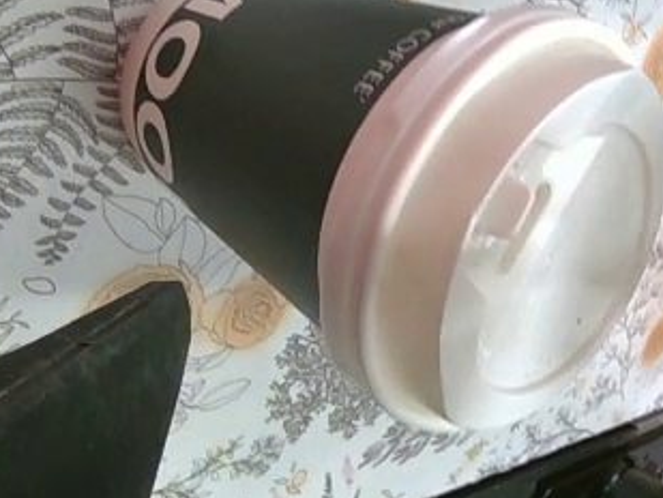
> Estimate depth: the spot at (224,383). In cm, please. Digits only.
29.0
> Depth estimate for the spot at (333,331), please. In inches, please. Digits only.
5.9
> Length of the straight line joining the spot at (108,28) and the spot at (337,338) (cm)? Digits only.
10.7
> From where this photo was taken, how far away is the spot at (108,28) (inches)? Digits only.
8.3
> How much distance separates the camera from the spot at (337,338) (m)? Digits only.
0.151
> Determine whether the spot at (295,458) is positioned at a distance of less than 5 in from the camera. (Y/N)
N
